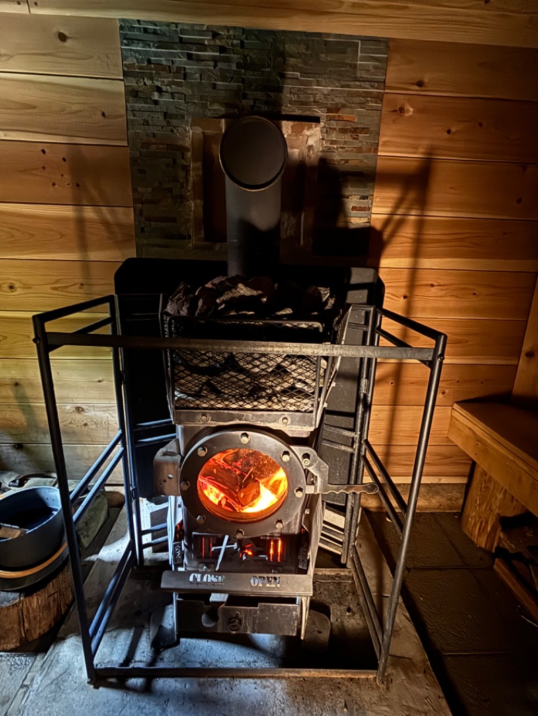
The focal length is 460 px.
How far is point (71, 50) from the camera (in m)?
1.260
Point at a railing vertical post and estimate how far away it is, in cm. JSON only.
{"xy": [64, 487], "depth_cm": 101.3}
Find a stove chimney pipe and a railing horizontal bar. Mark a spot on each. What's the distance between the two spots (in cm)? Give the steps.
Stove chimney pipe: at (253, 193), depth ≈ 113.2 cm
Railing horizontal bar: at (240, 346), depth ≈ 90.7 cm
Difference across the image ≈ 38.3 cm
Depth difference = 113.2 - 90.7 = 22.5 cm
Distance = √(difference across the image² + depth difference²) = √(38.3² + 22.5²) = 44.4 cm
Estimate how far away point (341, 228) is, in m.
1.423
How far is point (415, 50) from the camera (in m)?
1.305
